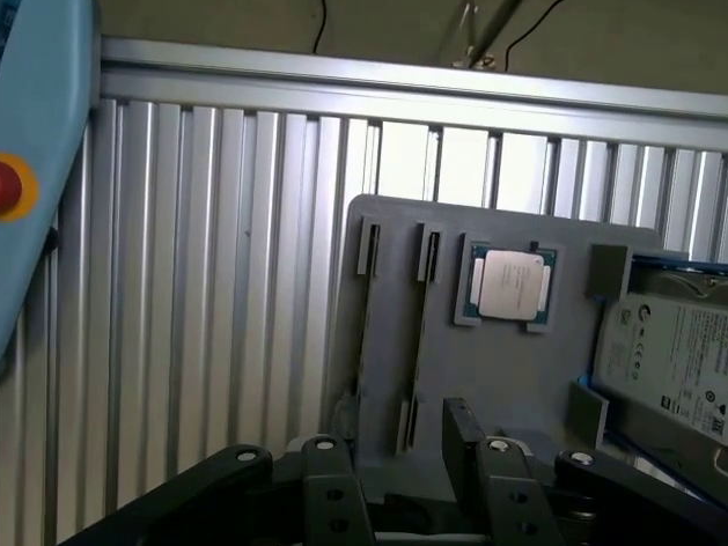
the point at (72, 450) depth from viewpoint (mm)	300
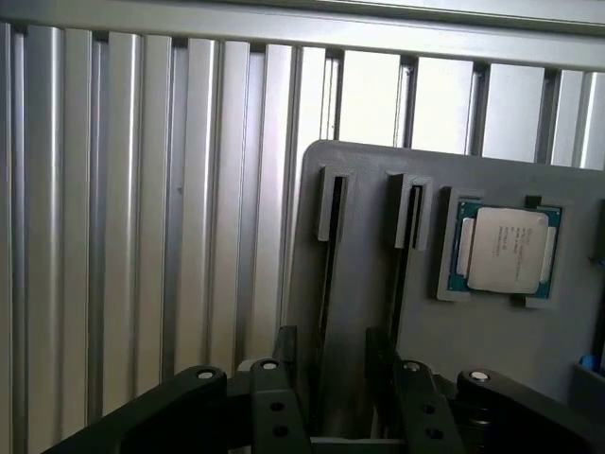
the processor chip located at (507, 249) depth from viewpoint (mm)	184
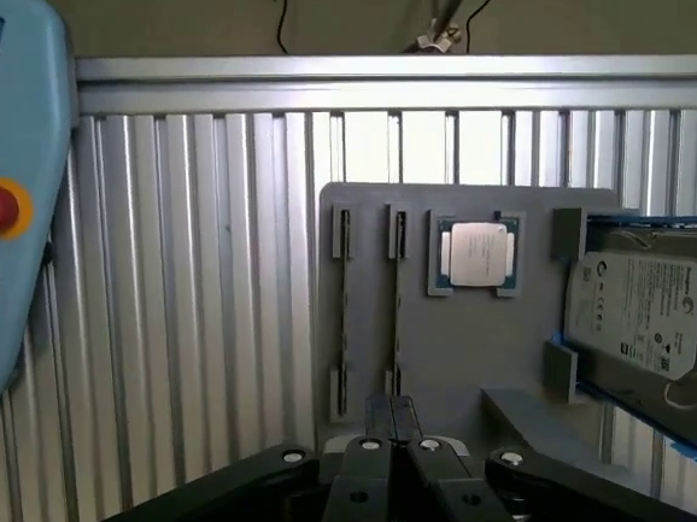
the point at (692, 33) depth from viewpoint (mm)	1163
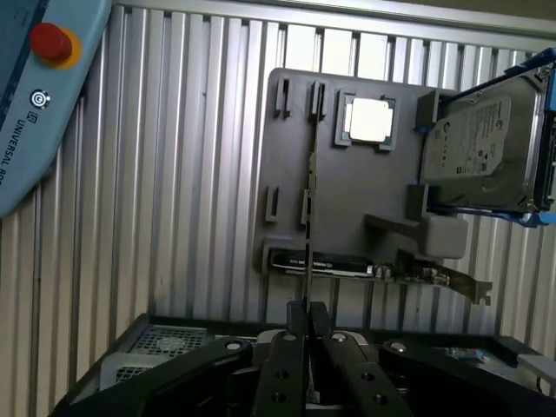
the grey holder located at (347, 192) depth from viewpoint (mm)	365
